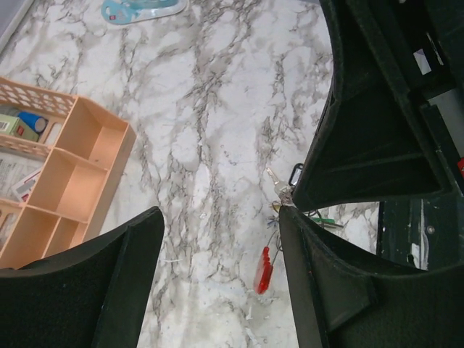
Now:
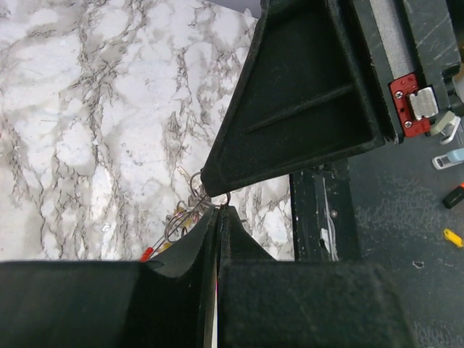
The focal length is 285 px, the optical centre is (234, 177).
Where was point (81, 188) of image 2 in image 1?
[187, 181]
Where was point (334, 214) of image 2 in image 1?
[431, 230]
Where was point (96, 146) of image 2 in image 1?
[200, 146]
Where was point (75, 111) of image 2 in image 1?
[187, 116]
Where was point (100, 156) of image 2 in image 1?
[203, 155]
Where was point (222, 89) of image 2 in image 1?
[317, 93]
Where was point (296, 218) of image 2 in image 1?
[383, 229]
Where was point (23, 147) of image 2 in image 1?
[149, 146]
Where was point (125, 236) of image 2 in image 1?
[216, 224]
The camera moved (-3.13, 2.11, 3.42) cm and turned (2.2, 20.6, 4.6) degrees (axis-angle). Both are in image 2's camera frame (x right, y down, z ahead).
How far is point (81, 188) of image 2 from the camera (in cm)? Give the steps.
In image 1: (187, 181)
Lens distortion: small
Corrected for the turn = (187, 181) rotated by (-2.2, -20.6, -4.6) degrees = (71, 202)
Parallax in y = 202 - 188 = 14 px
Pixels from centre = 202 - 177 = 25 px
Depth = (focal length · move down - pixels from centre · move ahead) / parallax = (285 · 2.11 - 25 · 3.42) / 14 = (601.35 - 85.5) / 14 = 515.85 / 14 = 36.8 cm
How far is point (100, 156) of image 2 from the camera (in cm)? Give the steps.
In image 1: (203, 155)
Lens distortion: small
Corrected for the turn = (203, 155) rotated by (-2.2, -20.6, -4.6) degrees = (89, 172)
Parallax in y = 172 - 156 = 16 px
Pixels from centre = 172 - 177 = -5 px
Depth = (focal length · move down - pixels from centre · move ahead) / parallax = (285 · 2.11 - (-5) · 3.42) / 16 = (601.35 - (-17.1)) / 16 = 618.45 / 16 = 38.7 cm
